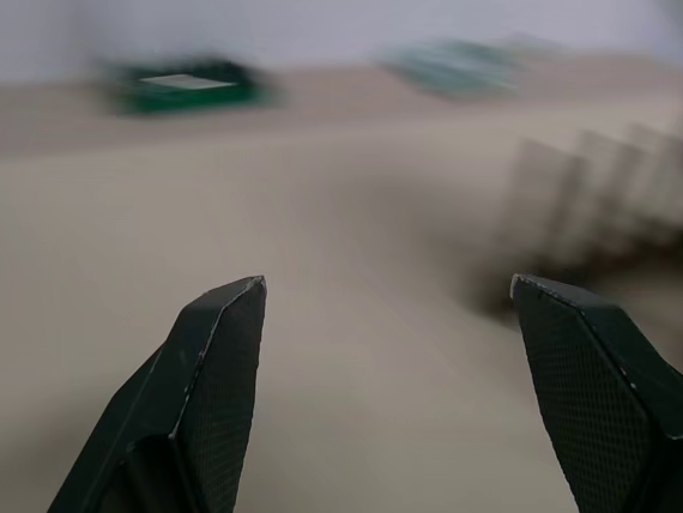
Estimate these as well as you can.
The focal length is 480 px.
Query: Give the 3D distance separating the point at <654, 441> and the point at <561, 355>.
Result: It's about 2.4 cm.
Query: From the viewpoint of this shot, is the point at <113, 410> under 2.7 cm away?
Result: No
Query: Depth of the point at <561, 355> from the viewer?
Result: About 8.1 cm from the camera.
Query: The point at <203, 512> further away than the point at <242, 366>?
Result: No
